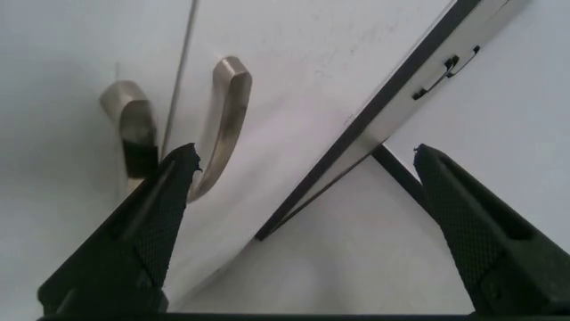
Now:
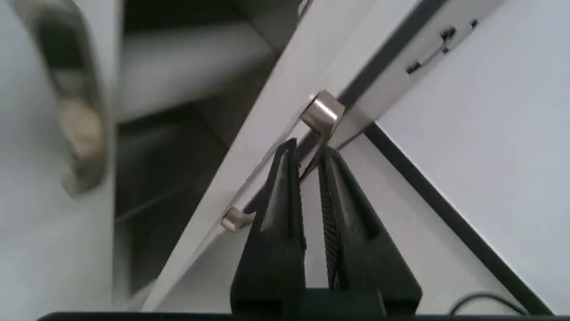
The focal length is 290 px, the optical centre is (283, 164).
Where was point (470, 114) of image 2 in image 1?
[478, 135]
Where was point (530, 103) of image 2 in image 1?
[538, 123]
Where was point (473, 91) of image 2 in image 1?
[480, 112]
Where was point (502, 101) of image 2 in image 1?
[510, 121]
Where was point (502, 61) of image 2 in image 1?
[507, 83]
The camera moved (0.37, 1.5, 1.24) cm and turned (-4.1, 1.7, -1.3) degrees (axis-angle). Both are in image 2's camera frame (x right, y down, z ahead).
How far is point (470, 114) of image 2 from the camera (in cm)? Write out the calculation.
Same point in image 1: (478, 135)
Lens distortion: small
With the camera's turn undone = (478, 135) rotated by (4.1, -1.7, 1.3) degrees = (468, 119)
Parallax in y = 119 − 114 = 5 px, too small to triangulate
Depth by eye ≈ 92.7 cm
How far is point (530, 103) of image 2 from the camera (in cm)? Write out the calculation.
Same point in image 1: (538, 123)
Lens distortion: too large to triangulate
Depth by eye ≈ 81.4 cm
